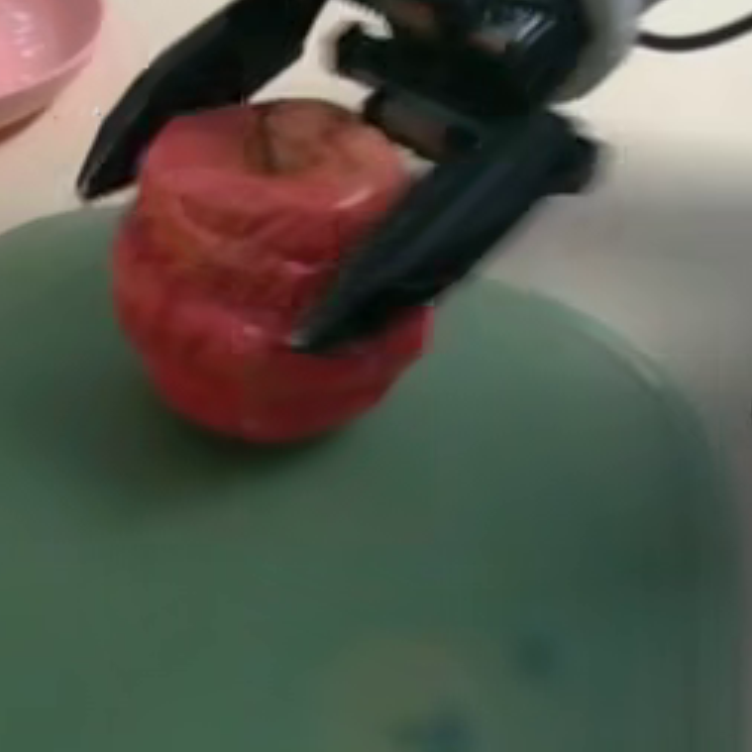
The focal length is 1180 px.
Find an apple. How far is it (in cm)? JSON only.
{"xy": [260, 194], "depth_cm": 23.7}
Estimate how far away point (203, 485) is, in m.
0.26
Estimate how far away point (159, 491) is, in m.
0.26
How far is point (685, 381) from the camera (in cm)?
31.7
